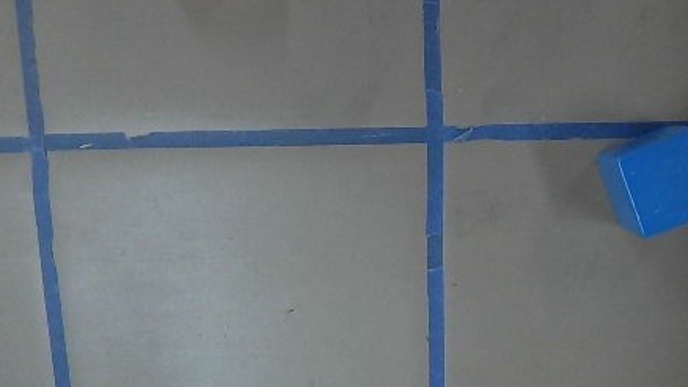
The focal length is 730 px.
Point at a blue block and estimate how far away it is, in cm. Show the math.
Pixel: (660, 176)
Endpoints: (645, 135), (678, 225)
Span in pixels = √((678 − 645)² + (225 − 135)²) = 96 px
Actual span ≈ 5.4 cm
Distance from the camera = focal length × actual span ÷ span in pixels = 730 × 5.4 ÷ 96 = 41.1 cm
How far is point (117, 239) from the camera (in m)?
0.457
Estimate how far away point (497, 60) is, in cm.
43.5
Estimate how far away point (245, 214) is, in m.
0.454
